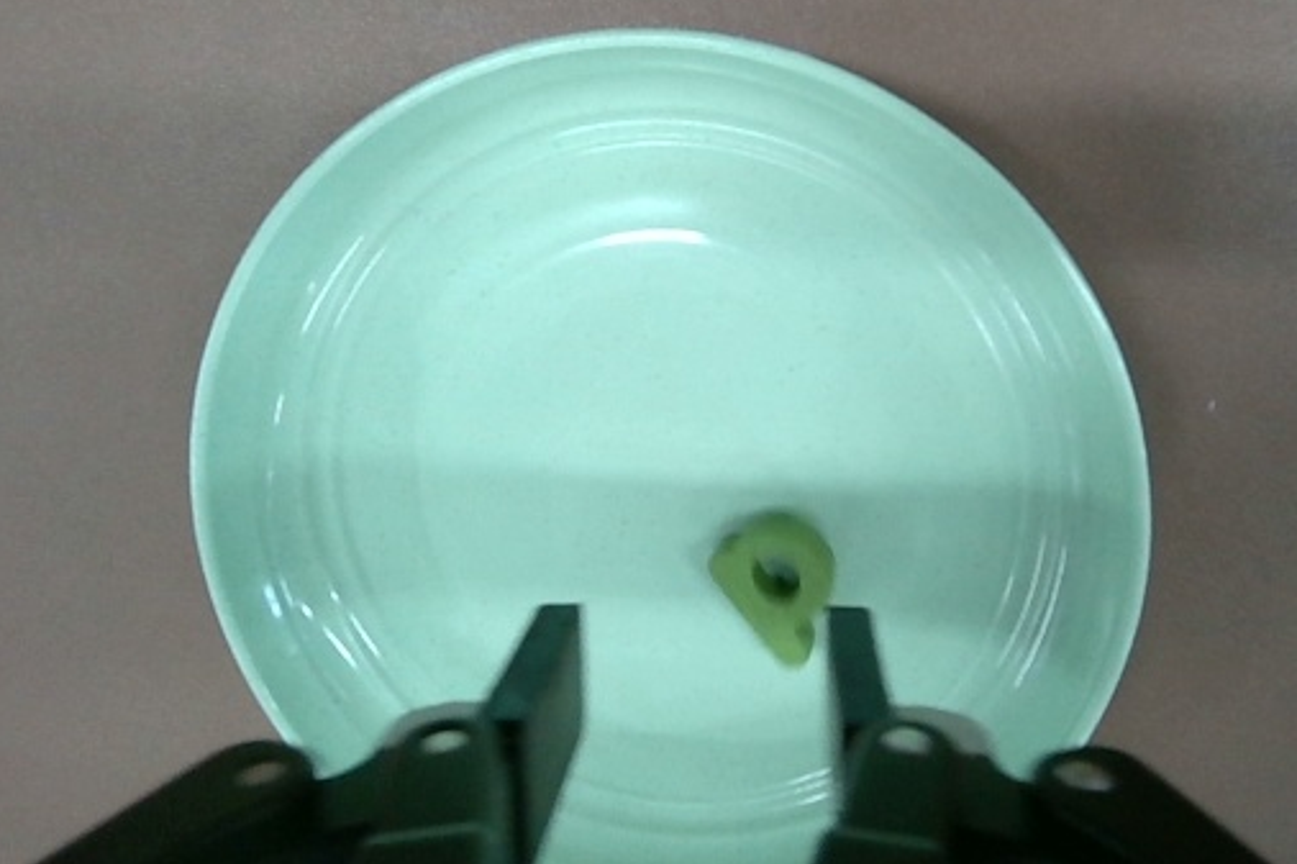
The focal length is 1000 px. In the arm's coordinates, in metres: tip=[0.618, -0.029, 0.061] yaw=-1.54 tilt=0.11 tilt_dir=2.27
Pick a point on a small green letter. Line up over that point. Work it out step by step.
Small green letter: at (777, 588)
Spot straight below the gripper: (735, 570)
Gap right in the image ≈ 0.009 m
Gap up in the image ≈ -0.004 m
Image right, in the arm's axes = (cos(yaw), sin(yaw)) = (cos(-1.54), sin(-1.54)) = (0.031, -1.000)
Image up, in the arm's axes = (-sin(yaw), cos(yaw)) = (1.000, 0.031)
Move = gap right × image right + gap up × image up = 0.009 × (0.031, -1.000) + (-0.004) × (1.000, 0.031) = (-0.004, -0.009) m
New position = tip + move = (0.618, -0.029) + (-0.004, -0.009) = (0.614, -0.038) m
Distance to move = √((-0.004)² + (-0.009)²) = 0.010 m
Lined up before moving (within 0.02 m)? 0.010 < 0.02, so yes
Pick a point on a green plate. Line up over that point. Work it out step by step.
Green plate: at (447, 339)
Spot straight below the gripper: (735, 570)
Gap right in the image ≈ -0.064 m
Gap up in the image ≈ 0.050 m
Image right, in the arm's axes = (cos(yaw), sin(yaw)) = (cos(-1.54), sin(-1.54)) = (0.031, -1.000)
Image up, in the arm's axes = (-sin(yaw), cos(yaw)) = (1.000, 0.031)
Move = gap right × image right + gap up × image up = -0.064 × (0.031, -1.000) + 0.050 × (1.000, 0.031) = (0.048, 0.066) m
New position = tip + move = (0.618, -0.029) + (0.048, 0.066) = (0.666, 0.037) m
Distance to move = √(0.048² + 0.066²) = 0.082 m
Lined up before moving (within 0.02 m)? 0.082 ≥ 0.02, so no
